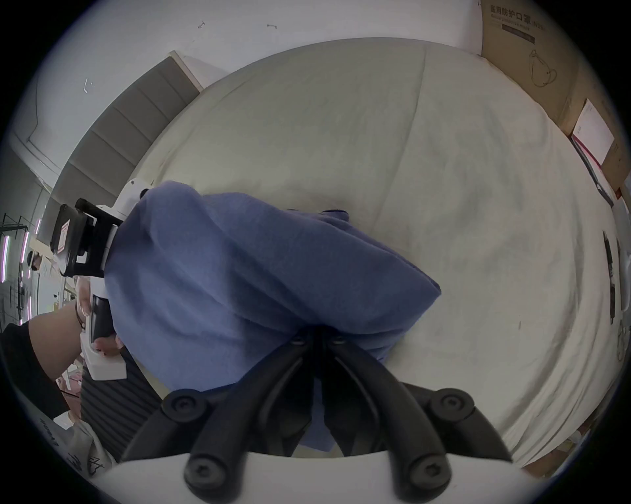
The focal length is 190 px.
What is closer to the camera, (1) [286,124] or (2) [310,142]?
(2) [310,142]

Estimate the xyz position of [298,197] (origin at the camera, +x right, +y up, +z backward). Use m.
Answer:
(-0.014, 0.045, -0.149)

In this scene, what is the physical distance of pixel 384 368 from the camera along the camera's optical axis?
0.206 feet

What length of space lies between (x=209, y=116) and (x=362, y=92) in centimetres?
36.0

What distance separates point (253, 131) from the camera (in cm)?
21.3

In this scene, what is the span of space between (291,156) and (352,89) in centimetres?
16.0

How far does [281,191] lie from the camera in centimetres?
15.7

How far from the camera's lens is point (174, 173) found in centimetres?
25.8

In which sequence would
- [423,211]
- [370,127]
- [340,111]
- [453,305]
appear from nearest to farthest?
[453,305] < [423,211] < [370,127] < [340,111]

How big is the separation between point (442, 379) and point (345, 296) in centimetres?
8.4

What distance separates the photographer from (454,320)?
0.089 m

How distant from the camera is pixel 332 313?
9.8cm

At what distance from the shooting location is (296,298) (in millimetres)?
102

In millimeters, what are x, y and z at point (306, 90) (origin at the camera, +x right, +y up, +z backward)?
(-15, 265, -228)

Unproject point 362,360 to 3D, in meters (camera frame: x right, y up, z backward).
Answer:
(0.020, -0.046, -0.069)

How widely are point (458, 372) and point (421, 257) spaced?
0.264 ft

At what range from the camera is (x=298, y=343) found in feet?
0.280

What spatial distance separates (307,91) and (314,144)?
16.1 centimetres

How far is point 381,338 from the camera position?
0.319 ft

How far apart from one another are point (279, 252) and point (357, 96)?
234mm

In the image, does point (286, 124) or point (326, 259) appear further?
point (286, 124)

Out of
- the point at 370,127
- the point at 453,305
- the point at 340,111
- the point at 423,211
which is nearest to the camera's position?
the point at 453,305

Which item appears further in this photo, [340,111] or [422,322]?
[340,111]
